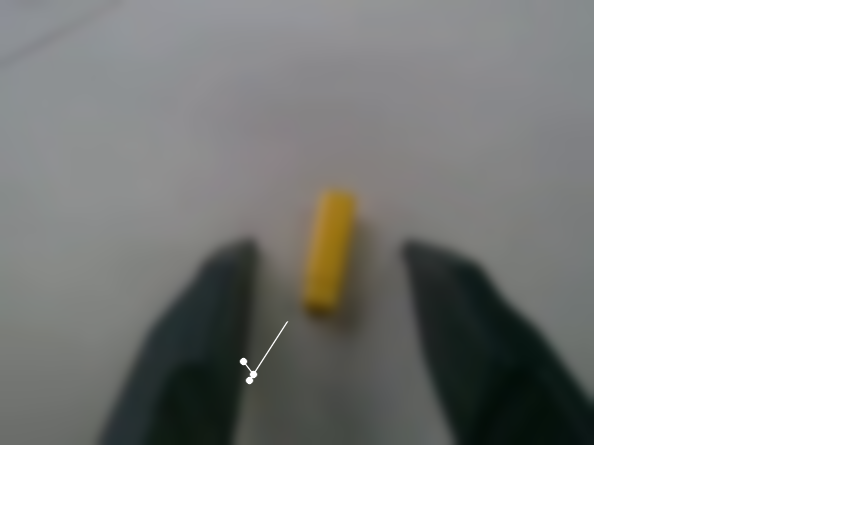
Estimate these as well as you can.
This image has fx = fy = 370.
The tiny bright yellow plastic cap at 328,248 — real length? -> 0.034 metres
